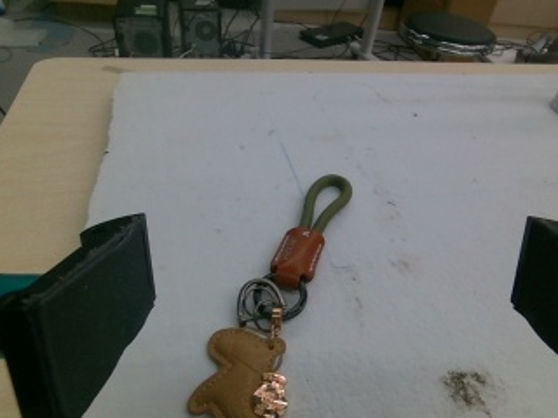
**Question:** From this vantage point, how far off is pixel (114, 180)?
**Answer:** Maybe 0.258 m.

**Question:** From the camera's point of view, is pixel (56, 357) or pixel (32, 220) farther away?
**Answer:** Pixel (32, 220) is deeper.

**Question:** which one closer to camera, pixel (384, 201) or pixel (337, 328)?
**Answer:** Pixel (337, 328) is the nearer one.

